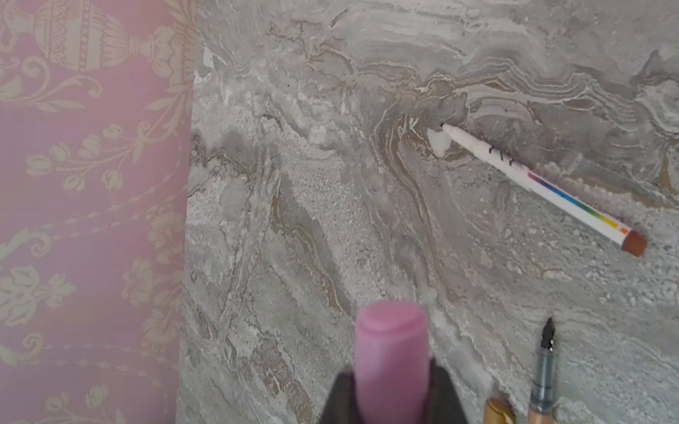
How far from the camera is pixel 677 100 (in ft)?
0.646

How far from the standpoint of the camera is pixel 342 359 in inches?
15.02

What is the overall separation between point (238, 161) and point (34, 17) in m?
0.286

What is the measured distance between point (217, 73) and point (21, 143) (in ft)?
0.716

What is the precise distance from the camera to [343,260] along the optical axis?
377 millimetres

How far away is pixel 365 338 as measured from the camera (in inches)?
3.32

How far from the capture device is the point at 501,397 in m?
0.276

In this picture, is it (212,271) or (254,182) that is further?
(212,271)

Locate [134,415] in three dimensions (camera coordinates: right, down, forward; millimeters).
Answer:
(-244, 224, 652)

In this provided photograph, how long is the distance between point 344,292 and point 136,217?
0.361 metres

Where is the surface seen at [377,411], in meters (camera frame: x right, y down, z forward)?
(0.007, 0.030, 0.084)

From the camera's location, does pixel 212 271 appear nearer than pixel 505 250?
No

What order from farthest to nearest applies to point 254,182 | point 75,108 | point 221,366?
1. point 75,108
2. point 221,366
3. point 254,182

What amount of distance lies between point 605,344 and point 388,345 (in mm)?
197

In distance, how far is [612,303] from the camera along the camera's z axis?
0.743 feet

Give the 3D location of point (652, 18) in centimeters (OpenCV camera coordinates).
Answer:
(15.1, -8.6, 20.2)

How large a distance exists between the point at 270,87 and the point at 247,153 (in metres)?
0.071

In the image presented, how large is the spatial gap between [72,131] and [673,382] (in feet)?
1.986

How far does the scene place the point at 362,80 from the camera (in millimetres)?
355

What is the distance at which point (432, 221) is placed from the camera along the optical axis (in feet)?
1.016

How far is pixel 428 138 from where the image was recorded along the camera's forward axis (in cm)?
31.0

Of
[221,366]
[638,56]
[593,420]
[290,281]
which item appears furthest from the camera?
[221,366]

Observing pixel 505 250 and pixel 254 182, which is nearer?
pixel 505 250
